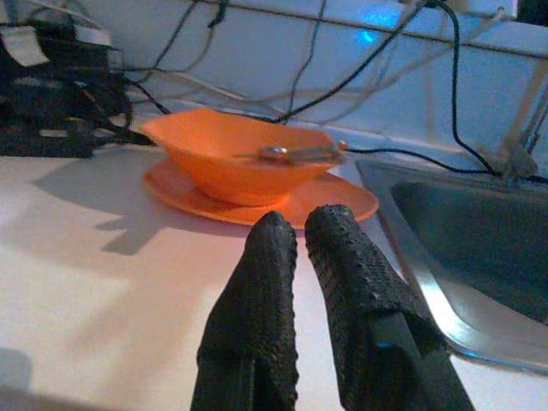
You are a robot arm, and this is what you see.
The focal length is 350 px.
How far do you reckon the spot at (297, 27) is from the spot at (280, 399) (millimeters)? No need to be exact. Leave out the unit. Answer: 569
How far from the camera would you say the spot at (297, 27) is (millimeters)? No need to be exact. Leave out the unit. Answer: 536
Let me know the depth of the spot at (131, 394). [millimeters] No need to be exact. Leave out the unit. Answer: 147
